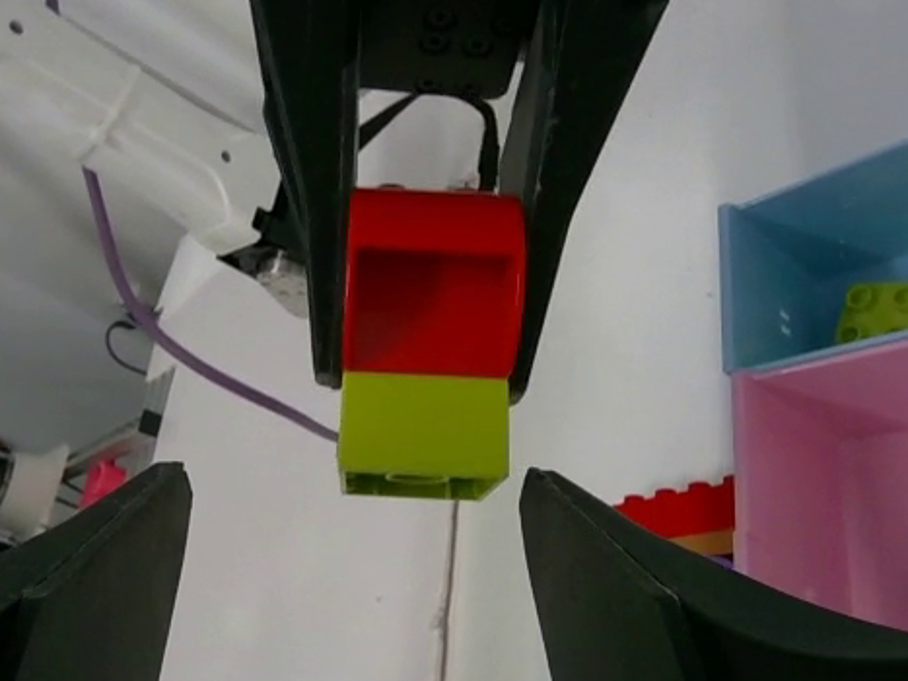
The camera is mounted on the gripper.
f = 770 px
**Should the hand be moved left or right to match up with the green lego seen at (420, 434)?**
Right.

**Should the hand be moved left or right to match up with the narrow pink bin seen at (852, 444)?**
Right.

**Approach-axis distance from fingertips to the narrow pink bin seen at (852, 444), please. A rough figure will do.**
9 cm.

